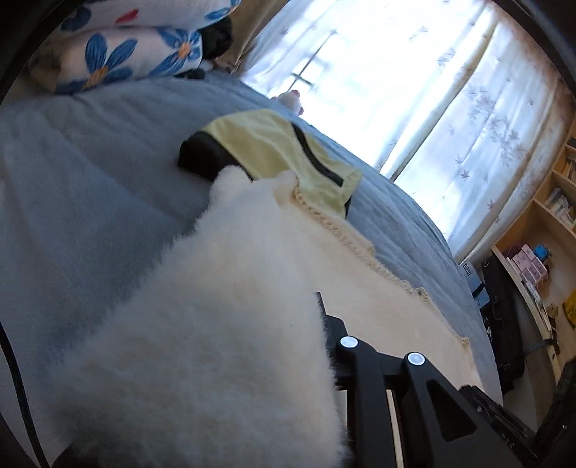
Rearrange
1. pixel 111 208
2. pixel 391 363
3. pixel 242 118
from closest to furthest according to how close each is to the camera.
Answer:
pixel 391 363
pixel 111 208
pixel 242 118

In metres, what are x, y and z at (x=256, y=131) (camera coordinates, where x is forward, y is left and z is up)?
(0.327, 0.051, 0.184)

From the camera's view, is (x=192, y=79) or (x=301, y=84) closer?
(x=192, y=79)

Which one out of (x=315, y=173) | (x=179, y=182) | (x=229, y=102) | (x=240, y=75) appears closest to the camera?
(x=179, y=182)

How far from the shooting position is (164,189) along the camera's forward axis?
0.21 meters

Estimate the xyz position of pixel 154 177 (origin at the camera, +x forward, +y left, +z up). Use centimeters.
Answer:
(20.6, 14.7, 7.4)

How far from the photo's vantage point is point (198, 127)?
0.34 meters

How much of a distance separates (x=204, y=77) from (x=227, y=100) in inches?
12.16

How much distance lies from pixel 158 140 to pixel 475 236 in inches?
61.61

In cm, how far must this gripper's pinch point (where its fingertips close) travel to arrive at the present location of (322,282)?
8.2

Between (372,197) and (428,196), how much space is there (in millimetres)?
801

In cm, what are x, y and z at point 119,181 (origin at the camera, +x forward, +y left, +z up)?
(17.2, 17.0, 6.4)

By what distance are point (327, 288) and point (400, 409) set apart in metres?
0.15

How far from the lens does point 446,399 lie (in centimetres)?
4.5

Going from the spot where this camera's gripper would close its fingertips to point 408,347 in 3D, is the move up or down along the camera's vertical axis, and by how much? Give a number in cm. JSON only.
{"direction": "down", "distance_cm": 8.7}

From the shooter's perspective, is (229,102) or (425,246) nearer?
(229,102)

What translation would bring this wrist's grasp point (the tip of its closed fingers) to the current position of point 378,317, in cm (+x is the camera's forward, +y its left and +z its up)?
(8.8, -10.0, -4.4)

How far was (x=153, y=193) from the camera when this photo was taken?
19.2 centimetres

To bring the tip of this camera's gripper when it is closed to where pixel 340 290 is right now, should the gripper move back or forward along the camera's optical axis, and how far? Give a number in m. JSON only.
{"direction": "forward", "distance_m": 0.083}

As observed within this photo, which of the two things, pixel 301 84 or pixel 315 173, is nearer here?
pixel 315 173

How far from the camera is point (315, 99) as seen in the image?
1.03 meters

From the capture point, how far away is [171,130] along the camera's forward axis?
287mm

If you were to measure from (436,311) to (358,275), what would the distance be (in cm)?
24.7

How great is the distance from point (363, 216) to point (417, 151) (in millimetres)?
845

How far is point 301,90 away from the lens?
1025 mm

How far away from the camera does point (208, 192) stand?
243mm

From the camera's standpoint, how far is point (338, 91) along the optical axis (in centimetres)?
96.7
